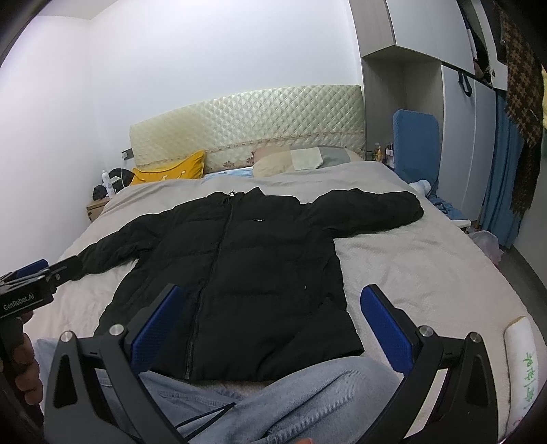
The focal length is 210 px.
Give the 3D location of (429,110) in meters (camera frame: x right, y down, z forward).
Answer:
(1.034, -0.753, 0.923)

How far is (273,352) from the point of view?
275mm

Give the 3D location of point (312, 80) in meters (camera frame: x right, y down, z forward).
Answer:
(0.287, -1.007, 1.186)

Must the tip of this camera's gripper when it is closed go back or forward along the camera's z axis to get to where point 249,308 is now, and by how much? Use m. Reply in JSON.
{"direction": "forward", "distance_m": 0.229}

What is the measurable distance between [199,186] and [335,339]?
3.315 ft

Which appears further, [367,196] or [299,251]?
[367,196]

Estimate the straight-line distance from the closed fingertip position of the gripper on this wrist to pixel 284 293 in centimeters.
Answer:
27.7

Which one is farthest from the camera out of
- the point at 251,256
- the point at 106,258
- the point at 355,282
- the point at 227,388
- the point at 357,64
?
the point at 357,64

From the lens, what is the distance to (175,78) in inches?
45.76

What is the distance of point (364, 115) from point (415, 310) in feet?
4.455

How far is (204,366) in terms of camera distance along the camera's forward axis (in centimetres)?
26.5

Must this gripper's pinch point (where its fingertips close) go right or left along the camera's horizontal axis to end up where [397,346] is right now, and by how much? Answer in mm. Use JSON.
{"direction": "right", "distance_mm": 52}

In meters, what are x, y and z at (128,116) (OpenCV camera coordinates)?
(-1.195, -0.911, 1.286)

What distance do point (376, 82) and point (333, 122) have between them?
48.1 cm

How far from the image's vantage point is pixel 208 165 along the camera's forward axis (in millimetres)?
1432

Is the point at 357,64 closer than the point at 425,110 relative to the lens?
No

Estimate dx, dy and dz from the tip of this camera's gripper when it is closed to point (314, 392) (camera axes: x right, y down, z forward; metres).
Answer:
(0.035, 0.104, 0.003)

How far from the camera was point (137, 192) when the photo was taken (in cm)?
111.1

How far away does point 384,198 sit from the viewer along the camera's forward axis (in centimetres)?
62.3

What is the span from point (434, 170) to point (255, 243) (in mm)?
1171

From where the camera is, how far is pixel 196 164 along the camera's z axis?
1.286 m

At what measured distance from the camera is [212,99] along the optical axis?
124.7 cm

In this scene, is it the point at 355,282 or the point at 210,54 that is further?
the point at 210,54

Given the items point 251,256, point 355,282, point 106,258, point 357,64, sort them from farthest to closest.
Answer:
point 357,64 → point 106,258 → point 251,256 → point 355,282

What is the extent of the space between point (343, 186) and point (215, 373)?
808 millimetres

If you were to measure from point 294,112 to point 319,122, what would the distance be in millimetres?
178

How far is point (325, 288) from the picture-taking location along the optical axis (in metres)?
0.403
